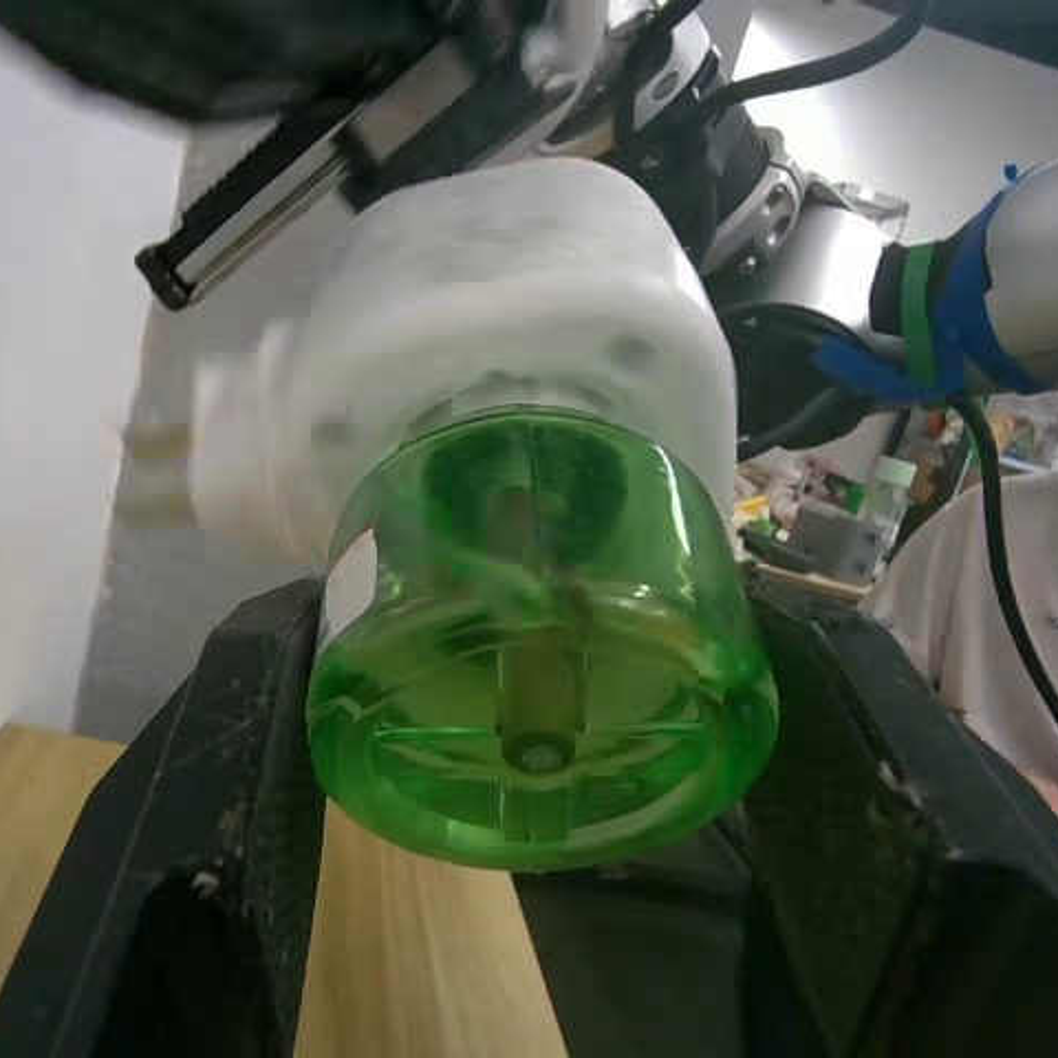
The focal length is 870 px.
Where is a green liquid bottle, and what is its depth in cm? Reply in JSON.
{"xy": [543, 693], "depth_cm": 7.3}
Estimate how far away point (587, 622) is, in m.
0.069
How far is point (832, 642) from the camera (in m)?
0.074
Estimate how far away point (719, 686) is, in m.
0.072
